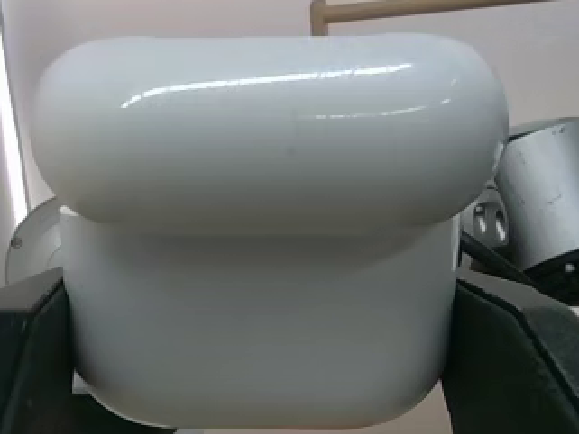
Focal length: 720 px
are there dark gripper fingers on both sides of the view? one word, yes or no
Yes

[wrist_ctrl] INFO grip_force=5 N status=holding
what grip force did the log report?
5 N

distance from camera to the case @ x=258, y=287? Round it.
roughly 3 inches

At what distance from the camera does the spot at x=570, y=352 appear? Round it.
roughly 3 inches

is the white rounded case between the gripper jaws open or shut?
The white case looks shut.

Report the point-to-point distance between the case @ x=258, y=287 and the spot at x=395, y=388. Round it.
roughly 1 inch

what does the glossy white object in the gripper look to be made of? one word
Plastic

